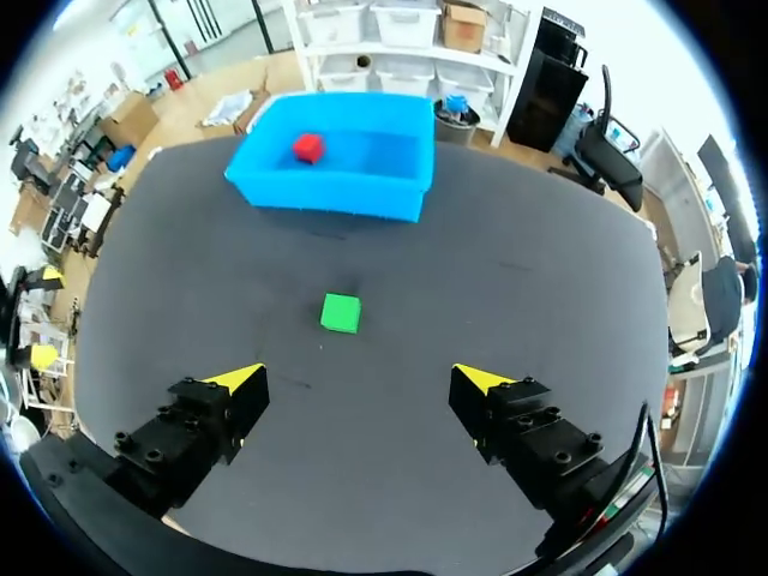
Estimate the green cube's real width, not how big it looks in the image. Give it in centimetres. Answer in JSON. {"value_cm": 3.4}
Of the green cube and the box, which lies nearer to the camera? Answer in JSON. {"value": "green cube"}
